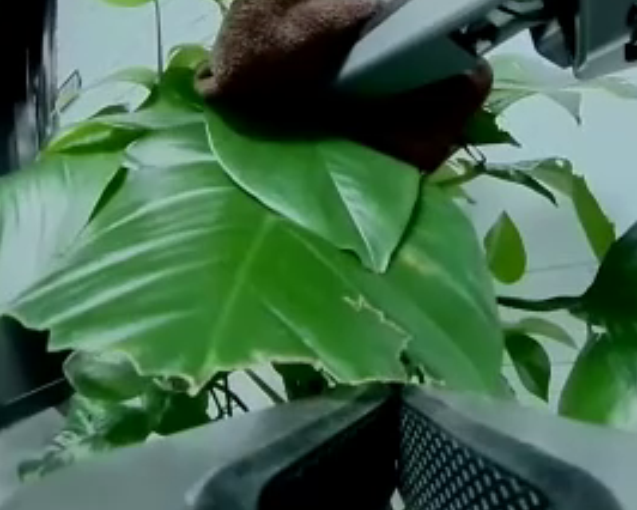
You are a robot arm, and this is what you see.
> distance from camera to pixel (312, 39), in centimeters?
13.6 cm.
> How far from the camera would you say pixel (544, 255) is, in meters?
0.521 m.
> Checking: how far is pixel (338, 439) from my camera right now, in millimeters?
88 mm.
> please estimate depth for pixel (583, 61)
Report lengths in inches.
3.7 in.
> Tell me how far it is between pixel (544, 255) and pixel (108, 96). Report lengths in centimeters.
142.5 cm.
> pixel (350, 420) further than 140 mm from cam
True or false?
False.
